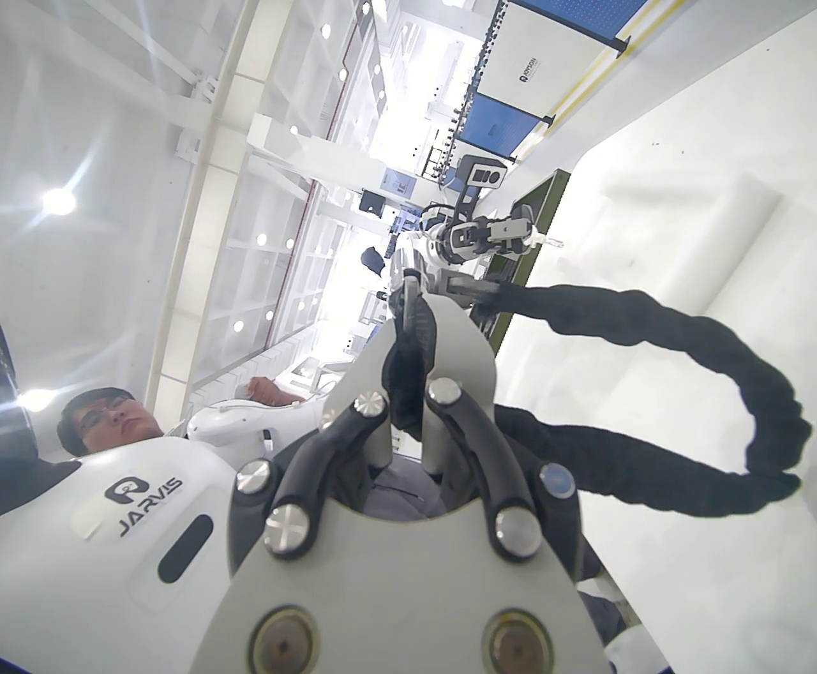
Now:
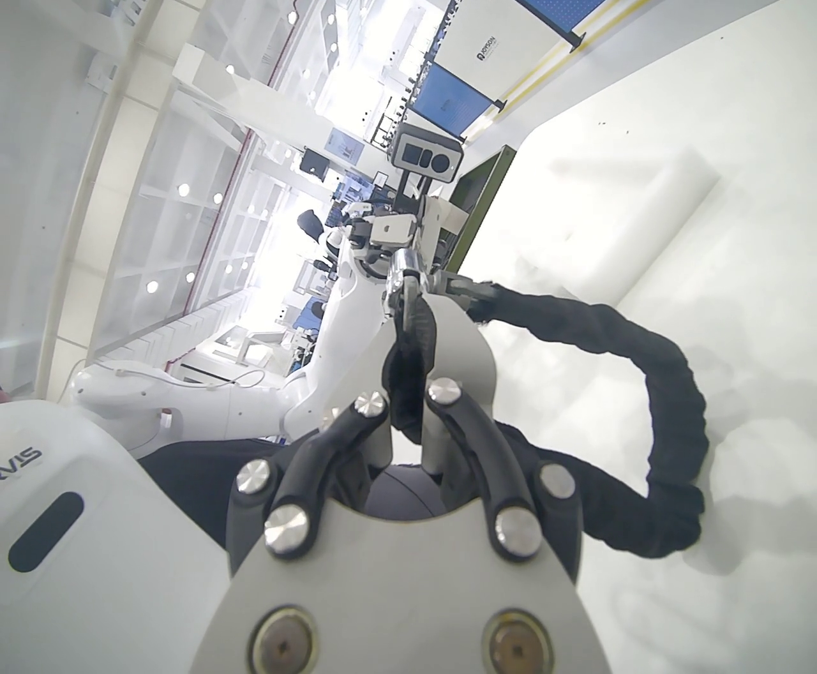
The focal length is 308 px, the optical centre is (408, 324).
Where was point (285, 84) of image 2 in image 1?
[341, 135]
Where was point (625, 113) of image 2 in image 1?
[679, 132]
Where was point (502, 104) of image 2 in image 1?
[550, 120]
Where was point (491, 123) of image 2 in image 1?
[542, 138]
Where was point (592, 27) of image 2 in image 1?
[635, 30]
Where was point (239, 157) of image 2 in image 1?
[306, 205]
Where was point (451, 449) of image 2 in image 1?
on the gripper
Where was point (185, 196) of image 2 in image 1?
[263, 244]
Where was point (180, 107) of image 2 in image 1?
[255, 169]
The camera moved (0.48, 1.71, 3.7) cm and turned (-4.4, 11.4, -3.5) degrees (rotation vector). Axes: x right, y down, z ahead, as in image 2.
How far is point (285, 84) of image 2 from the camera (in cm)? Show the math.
Same point in image 1: (341, 135)
Lens distortion: too large to triangulate
Depth ~ 542.5 cm
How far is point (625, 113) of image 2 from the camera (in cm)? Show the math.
Same point in image 1: (679, 132)
Lens distortion: too large to triangulate
Depth ~ 40.3 cm
